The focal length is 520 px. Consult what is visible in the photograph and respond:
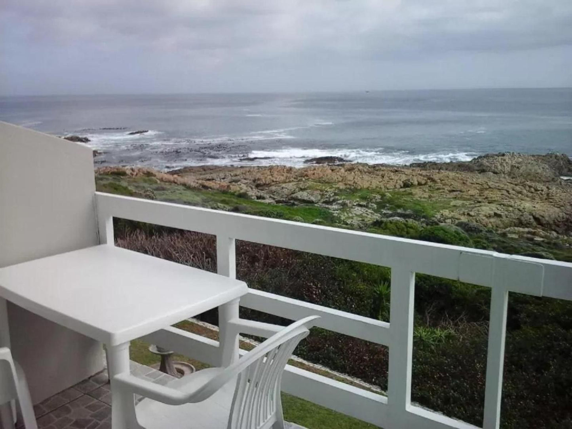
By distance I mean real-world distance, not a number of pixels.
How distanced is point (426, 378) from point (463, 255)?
4.05 ft

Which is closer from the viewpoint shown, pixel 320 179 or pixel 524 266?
pixel 524 266

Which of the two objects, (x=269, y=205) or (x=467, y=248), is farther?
(x=269, y=205)

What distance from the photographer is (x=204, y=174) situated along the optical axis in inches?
176

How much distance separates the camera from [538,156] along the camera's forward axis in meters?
3.14

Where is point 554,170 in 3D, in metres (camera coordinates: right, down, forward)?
(1.62, -0.26, 3.12)

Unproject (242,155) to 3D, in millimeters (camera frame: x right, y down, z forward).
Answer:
(-362, -489, 4309)

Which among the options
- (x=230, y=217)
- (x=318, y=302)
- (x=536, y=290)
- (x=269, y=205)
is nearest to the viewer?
(x=536, y=290)

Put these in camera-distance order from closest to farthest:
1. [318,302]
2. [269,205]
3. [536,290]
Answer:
[536,290], [318,302], [269,205]

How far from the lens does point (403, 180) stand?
12.1ft

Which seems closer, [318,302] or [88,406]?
[88,406]

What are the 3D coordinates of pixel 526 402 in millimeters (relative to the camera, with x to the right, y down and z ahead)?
(1163, 908, 2506)

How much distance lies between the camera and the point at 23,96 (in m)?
4.99

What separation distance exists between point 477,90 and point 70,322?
2800 mm

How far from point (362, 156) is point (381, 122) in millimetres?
289

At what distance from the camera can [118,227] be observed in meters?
3.88

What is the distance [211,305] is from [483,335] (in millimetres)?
1716

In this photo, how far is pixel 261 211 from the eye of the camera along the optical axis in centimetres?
423

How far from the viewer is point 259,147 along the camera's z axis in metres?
4.22

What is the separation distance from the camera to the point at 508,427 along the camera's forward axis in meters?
2.45

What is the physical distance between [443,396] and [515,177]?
1488 millimetres

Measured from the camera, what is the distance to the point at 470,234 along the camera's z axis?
11.1 feet

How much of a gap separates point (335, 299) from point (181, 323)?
1.02 m
